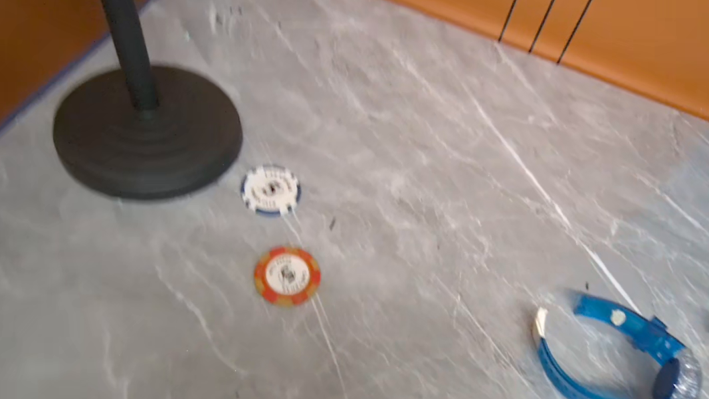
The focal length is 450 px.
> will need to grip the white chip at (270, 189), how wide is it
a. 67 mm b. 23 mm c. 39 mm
c
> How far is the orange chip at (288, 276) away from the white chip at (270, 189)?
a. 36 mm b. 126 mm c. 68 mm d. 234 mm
c
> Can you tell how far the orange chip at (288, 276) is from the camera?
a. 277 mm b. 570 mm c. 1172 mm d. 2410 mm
a
